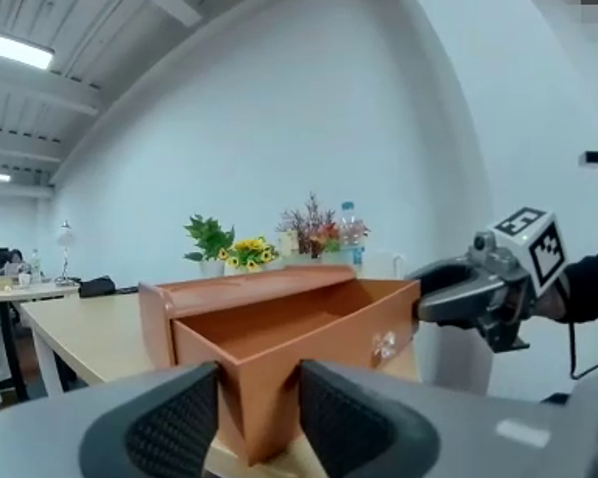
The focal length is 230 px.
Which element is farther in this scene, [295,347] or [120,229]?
[120,229]

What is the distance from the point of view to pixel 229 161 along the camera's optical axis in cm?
140.2

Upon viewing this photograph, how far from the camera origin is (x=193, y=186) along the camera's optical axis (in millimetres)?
1527

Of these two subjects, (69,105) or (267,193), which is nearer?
(267,193)

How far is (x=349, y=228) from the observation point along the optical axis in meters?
0.598

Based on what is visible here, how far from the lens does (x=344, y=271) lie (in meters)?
0.317

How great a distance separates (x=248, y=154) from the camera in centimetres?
134.9

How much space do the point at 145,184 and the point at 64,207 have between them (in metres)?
2.675

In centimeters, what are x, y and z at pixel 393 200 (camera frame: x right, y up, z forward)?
(42.5, 17.5, 104.3)

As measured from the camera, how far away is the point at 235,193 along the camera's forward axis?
4.524 feet

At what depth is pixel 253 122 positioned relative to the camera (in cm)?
133.8

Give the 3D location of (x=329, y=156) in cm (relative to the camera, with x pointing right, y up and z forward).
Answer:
(15.7, 41.3, 116.1)

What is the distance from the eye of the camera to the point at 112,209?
6.601ft

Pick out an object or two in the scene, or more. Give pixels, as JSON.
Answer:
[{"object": "drawer", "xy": [284, 332]}]

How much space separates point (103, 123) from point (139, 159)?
4.062 ft

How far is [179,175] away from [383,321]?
5.857ft

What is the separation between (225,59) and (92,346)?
1926mm

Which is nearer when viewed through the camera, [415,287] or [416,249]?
[415,287]
